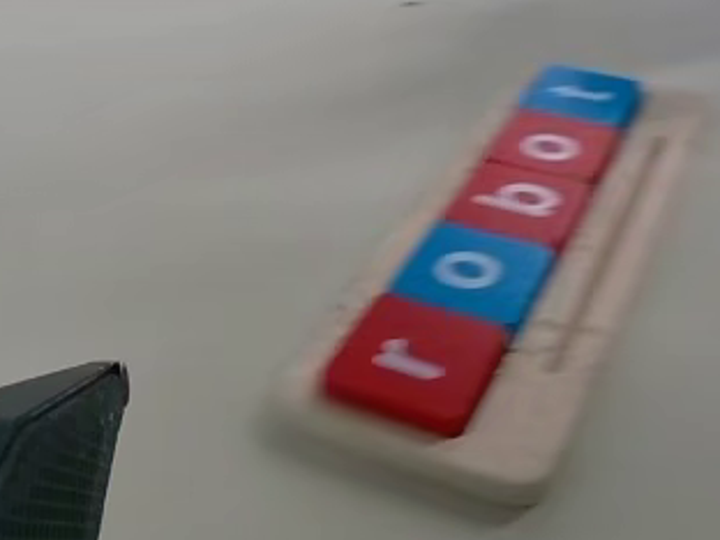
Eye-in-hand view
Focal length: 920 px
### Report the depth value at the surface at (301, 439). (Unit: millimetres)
roughly 180 mm

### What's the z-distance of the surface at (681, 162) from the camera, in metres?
roughly 0.242 m

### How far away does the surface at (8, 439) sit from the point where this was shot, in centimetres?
roughly 7.1 cm

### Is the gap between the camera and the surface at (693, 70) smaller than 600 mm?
yes

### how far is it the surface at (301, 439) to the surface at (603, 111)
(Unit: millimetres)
roughly 134 mm

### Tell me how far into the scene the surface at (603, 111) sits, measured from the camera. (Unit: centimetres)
roughly 25.6 cm

